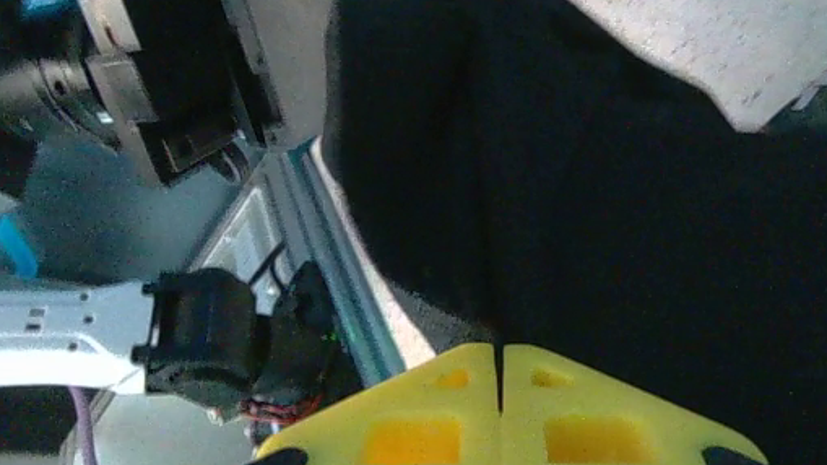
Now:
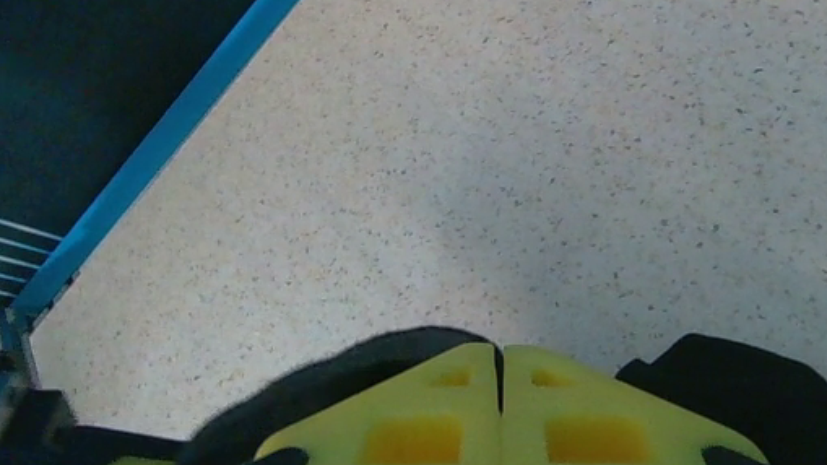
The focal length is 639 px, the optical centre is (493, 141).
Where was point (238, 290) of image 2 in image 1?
hidden
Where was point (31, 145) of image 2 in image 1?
out of view
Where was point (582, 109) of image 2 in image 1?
out of view
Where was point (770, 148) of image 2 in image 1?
out of view
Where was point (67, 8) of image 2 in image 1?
out of view
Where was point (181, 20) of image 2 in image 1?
out of view
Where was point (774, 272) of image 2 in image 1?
out of view
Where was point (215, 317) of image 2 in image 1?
hidden
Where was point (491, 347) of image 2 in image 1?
on the gripper
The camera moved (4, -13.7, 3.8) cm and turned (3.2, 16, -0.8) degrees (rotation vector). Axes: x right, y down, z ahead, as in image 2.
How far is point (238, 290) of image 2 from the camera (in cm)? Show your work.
Match in image 1: hidden, so can't triangulate
Estimated depth ≈ 46.9 cm
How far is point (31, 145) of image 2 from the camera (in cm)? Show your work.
Match in image 1: out of view, so can't triangulate
Estimated depth ≈ 57.5 cm
